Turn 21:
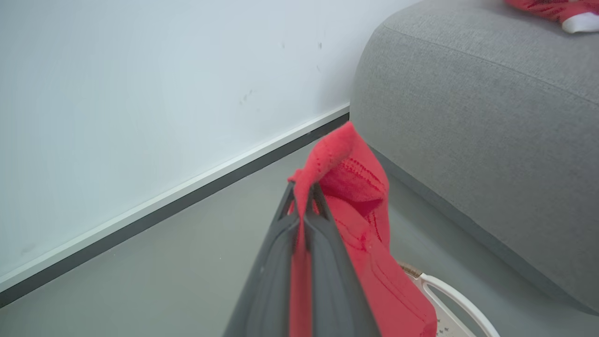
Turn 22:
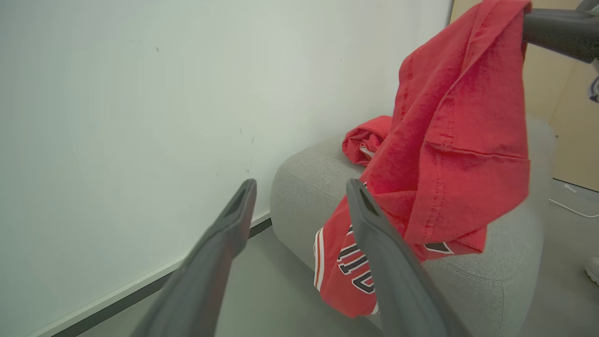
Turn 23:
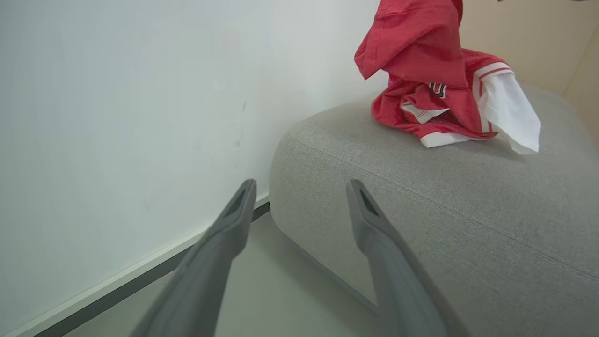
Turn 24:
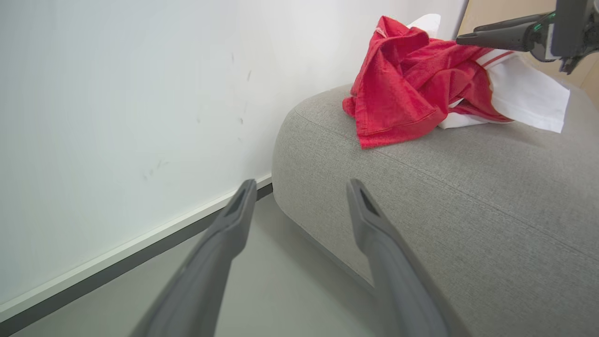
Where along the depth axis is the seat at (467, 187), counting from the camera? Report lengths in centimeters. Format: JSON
{"result_cm": 26.0}

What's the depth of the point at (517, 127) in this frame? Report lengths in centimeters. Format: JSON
{"result_cm": 32.4}

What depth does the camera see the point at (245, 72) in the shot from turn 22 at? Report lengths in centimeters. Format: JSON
{"result_cm": 58.2}

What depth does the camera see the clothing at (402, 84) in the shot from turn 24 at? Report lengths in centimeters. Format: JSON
{"result_cm": 29.2}

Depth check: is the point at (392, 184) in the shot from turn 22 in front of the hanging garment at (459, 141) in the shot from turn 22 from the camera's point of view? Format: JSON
{"result": false}

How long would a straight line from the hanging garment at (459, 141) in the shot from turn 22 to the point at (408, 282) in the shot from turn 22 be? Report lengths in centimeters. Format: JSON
{"result_cm": 14.3}

